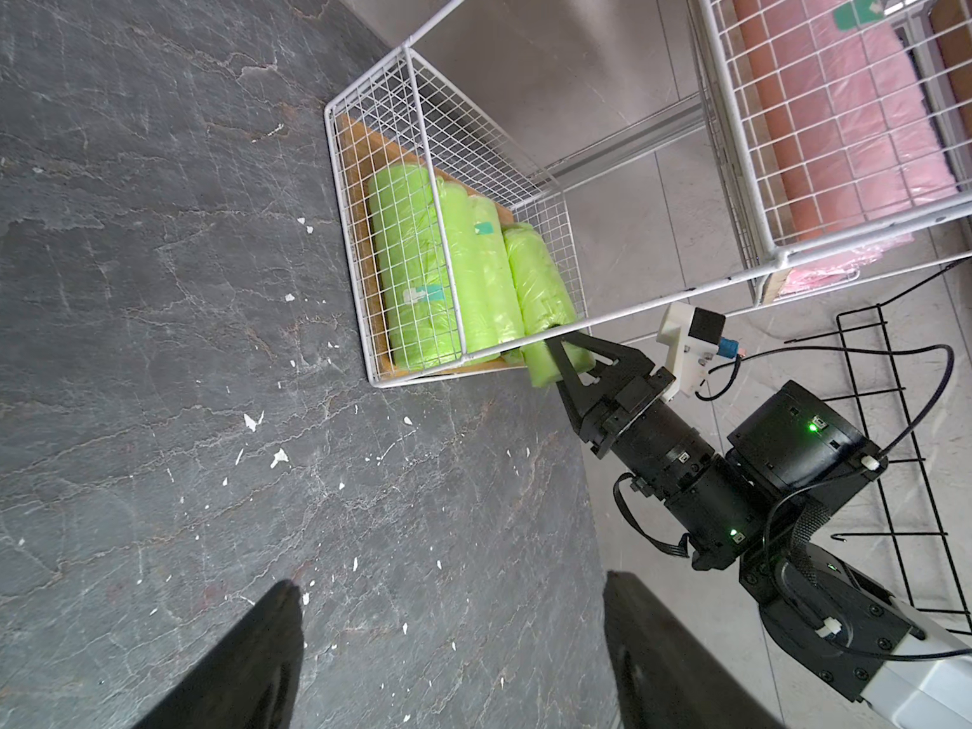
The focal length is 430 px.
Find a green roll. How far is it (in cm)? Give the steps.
Location: (416, 294)
Endpoints: (395, 164), (428, 366)
Apparent span = sqrt((428 - 395)^2 + (366 - 164)^2) = 205 px
Real span ≈ 13.1 cm
Distance = focal length * real span / apparent span = 430 * 13.1 / 205 = 27.5 cm
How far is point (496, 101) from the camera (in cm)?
55.1
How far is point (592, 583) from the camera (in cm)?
57.3
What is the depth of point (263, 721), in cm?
8.3
